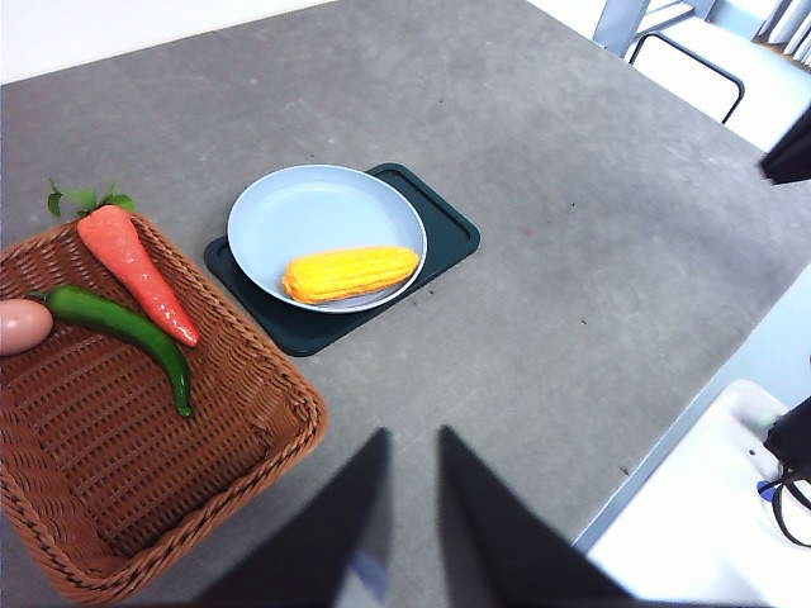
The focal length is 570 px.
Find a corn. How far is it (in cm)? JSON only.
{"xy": [351, 271], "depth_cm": 54.3}
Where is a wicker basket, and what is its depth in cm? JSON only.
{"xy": [102, 469], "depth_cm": 42.5}
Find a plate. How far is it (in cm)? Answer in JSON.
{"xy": [303, 202], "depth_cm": 64.1}
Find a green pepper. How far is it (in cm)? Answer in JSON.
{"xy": [126, 332], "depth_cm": 46.8}
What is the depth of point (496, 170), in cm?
74.5
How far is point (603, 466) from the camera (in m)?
0.512
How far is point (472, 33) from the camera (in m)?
0.950
